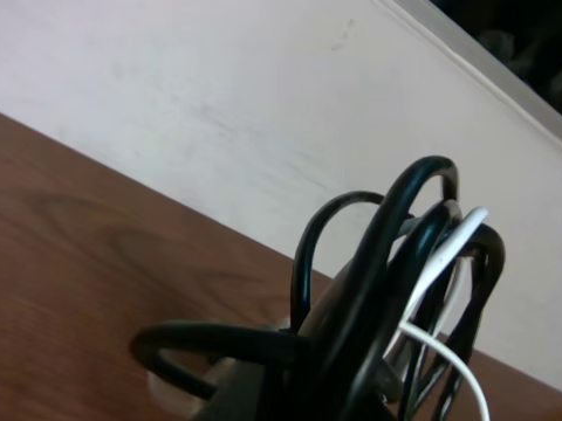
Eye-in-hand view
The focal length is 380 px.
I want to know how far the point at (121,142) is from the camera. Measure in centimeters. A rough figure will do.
49 cm

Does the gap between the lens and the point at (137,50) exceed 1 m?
No

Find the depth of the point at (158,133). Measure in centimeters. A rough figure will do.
47 cm

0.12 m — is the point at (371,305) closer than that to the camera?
Yes

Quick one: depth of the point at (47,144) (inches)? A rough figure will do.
19 in

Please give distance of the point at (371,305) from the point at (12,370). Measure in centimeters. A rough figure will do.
36 cm

